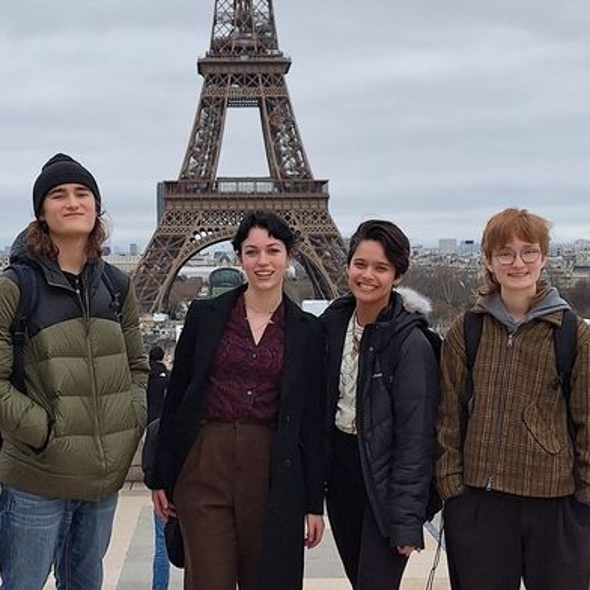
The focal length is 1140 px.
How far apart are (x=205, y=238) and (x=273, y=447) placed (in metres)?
41.4

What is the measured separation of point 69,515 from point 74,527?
0.05 meters

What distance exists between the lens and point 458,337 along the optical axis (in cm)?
371

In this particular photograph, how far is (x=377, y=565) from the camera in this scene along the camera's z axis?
3611 mm

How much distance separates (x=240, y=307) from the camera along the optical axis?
146 inches

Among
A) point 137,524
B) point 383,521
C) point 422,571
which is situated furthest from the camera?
point 137,524

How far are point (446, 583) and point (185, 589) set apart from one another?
358 centimetres

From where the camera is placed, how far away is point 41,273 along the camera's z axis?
356 cm

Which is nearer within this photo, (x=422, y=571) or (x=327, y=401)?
(x=327, y=401)

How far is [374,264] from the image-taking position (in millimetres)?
3602

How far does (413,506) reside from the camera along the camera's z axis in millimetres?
3521

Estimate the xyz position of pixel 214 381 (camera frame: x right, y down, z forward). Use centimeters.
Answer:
(-26, 28, 363)

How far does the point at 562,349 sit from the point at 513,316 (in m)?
0.18

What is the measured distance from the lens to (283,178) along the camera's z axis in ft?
150

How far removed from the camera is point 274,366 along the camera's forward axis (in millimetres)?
3628

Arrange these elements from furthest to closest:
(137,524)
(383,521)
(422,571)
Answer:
(137,524), (422,571), (383,521)

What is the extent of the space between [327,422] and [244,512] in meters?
0.39

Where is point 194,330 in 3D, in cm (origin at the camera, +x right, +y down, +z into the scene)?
(-32, 11, 362)

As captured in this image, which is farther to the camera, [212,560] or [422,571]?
[422,571]

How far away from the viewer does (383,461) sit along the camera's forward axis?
357 cm

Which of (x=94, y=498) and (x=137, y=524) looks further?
(x=137, y=524)

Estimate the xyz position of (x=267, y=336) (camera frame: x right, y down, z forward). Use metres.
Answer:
(-0.09, 0.13, 3.66)

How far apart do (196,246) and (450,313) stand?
986 inches
